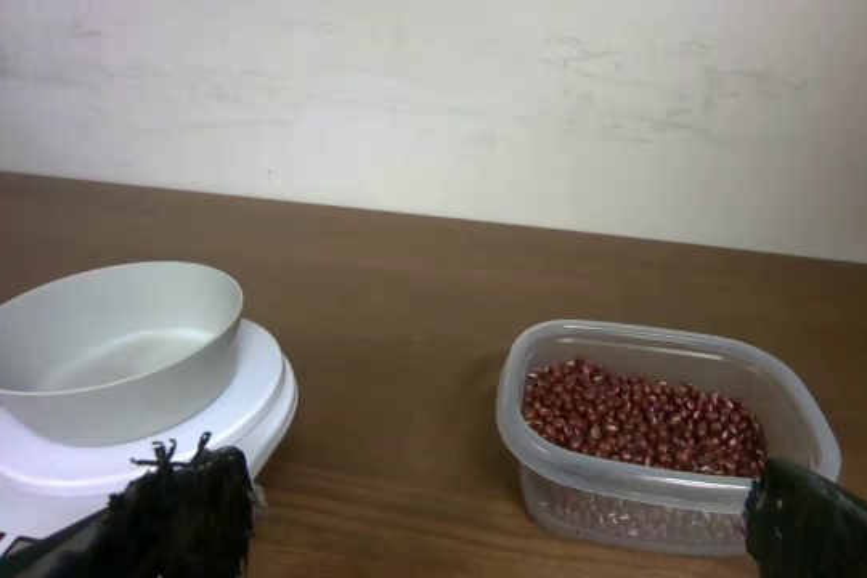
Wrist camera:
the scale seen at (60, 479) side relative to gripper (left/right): left
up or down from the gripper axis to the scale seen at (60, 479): down
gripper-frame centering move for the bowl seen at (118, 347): left by 23.5 centimeters, then down by 9.0 centimeters
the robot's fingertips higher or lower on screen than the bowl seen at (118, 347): lower
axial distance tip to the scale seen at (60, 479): 10.7 centimeters
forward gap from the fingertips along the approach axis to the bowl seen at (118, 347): 19.4 centimeters
